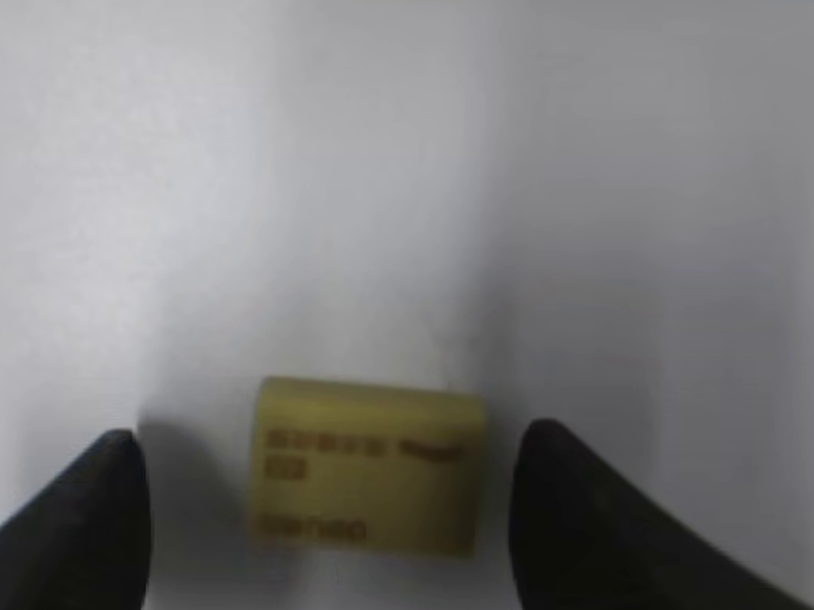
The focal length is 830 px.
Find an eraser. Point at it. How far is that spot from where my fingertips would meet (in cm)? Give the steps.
Where the fingertips would meet: at (334, 490), depth ~ 12.1 cm
Eraser: at (360, 466), depth ~ 10.9 cm
Ahead = object depth - fingertip depth = 10.9 - 12.1 = -1.2 cm
Right of the fingertips ~ 0.3 cm
Down from the fingertips ~ -0.6 cm
Straight-line distance = sqrt(ahead**2 + right**2 + down**2) = sqrt((-1.2)**2 + 0.3**2 + (-0.6)**2) = 1.4 cm
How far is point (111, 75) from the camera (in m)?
0.108
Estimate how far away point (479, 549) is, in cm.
12.3
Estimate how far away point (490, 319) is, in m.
0.115
